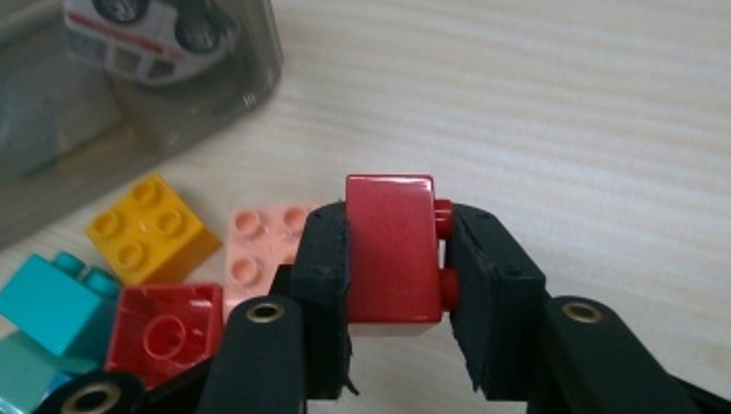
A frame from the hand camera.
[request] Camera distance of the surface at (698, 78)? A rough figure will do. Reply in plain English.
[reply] It's 7 inches away.
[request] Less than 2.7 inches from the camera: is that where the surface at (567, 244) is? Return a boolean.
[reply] False
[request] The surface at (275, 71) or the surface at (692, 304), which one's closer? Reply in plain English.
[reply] Going with the surface at (692, 304).
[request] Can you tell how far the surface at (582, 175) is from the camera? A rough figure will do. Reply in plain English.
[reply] Looks like 7 inches.
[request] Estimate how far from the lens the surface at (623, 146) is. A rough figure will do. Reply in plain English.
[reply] Depth: 7 inches.
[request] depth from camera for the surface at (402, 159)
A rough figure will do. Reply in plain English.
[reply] Depth: 7 inches.
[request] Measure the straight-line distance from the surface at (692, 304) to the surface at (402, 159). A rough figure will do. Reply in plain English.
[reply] Approximately 4 inches.
